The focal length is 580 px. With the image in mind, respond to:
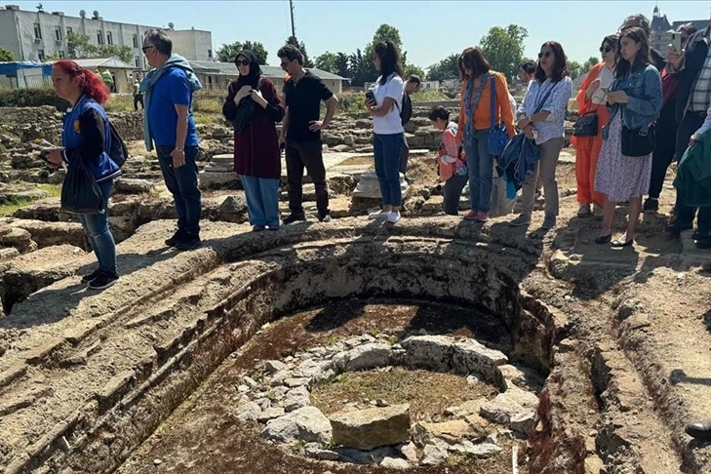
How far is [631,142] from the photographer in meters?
4.73

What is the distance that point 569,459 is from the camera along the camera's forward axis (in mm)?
2980

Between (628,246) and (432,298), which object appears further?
(432,298)

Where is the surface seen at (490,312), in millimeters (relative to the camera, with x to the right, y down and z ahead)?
(1317, 739, 5680)

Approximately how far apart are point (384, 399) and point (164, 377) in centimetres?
159

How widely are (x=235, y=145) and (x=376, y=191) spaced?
303 cm

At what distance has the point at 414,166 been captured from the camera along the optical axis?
14055 mm

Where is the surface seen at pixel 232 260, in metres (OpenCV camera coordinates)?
(-1.24, 0.24, 5.85)

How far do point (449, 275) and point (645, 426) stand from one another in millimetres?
3211

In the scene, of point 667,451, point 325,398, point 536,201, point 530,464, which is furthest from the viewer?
point 536,201

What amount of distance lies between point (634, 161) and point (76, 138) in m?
4.42

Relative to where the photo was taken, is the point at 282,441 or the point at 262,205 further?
the point at 262,205

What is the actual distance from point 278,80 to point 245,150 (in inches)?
1901

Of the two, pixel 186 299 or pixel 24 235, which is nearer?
pixel 186 299

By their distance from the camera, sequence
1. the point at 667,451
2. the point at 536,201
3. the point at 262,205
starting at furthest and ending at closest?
the point at 536,201 > the point at 262,205 > the point at 667,451

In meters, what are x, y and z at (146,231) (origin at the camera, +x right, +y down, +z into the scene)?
(-2.32, -0.06, 6.46)

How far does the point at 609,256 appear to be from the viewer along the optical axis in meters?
4.93

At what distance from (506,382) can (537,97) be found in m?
2.64

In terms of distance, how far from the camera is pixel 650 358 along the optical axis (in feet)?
11.0

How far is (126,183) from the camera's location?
10.4 meters

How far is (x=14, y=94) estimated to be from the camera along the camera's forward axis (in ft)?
79.0

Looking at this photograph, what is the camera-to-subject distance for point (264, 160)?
19.2ft

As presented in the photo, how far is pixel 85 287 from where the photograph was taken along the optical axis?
4691mm
